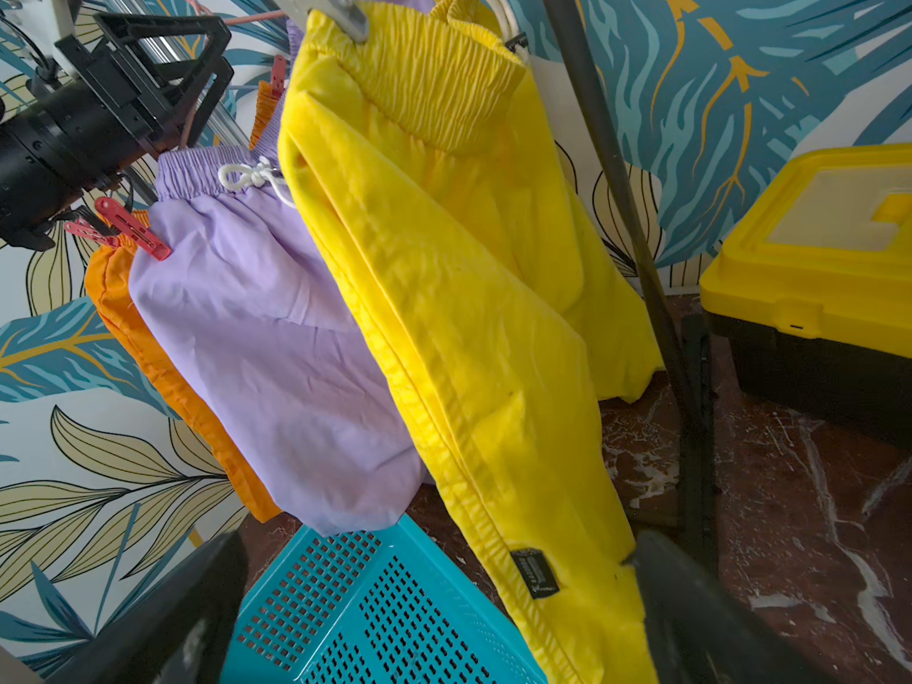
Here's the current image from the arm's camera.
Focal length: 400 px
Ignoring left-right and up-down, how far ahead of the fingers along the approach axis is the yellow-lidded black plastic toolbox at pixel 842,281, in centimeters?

Around 19.7 cm to go.

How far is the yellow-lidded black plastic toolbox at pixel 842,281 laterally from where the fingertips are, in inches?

11.0 in right to line up with the yellow-lidded black plastic toolbox at pixel 842,281.

